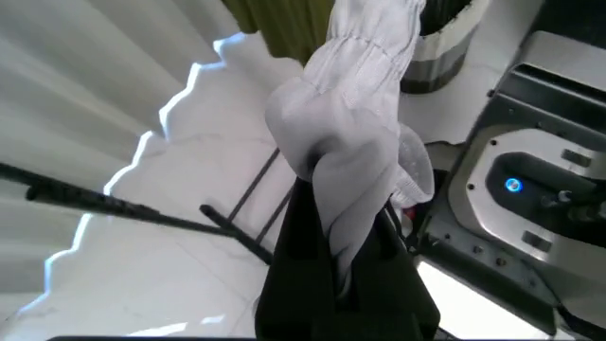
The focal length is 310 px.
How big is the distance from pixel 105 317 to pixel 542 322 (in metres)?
1.400

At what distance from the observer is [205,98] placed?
138.9 centimetres

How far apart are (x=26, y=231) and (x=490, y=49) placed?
187.3cm

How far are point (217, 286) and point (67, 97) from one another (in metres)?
0.844

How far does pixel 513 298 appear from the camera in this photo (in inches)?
12.54

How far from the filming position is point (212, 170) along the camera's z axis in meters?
1.282

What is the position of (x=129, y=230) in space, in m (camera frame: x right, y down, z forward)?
(-0.720, 0.247, 1.285)

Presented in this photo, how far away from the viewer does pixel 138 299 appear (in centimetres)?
118.1

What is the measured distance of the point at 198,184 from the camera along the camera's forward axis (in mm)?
1278

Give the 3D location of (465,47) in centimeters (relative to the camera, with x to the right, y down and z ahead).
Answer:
(54.2, -40.8, 99.6)

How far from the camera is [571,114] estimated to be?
1.200 ft

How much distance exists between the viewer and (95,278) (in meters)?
1.251

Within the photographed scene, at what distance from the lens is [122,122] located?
4.106ft

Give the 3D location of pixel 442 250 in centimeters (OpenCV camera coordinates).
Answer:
(16.2, 8.9, 34.7)

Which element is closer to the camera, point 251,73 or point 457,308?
point 457,308

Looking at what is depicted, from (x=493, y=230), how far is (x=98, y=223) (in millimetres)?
1478

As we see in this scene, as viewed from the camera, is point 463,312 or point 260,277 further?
point 260,277

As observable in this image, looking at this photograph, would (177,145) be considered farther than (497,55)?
Yes

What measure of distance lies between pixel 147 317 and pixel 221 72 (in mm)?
1065

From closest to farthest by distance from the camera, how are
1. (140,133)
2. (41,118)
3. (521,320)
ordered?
1. (521,320)
2. (41,118)
3. (140,133)

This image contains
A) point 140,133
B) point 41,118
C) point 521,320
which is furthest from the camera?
point 140,133

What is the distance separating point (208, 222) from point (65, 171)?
583 mm

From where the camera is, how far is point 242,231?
45.90 inches
